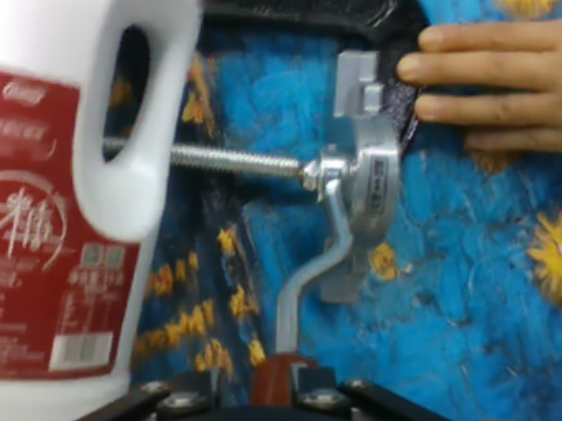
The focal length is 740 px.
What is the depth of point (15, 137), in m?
0.32
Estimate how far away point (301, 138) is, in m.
0.46
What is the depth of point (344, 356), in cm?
45.7
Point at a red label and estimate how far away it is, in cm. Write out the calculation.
Pixel: (35, 278)
Edges: (15, 379), (68, 86)
Size in the image = √((68 − 15)² + (379 − 86)²) = 298 px
Real size ≈ 13.4 cm
Depth = focal length × real size ÷ size in the image = 740 × 13.4 ÷ 298 = 33.3 cm
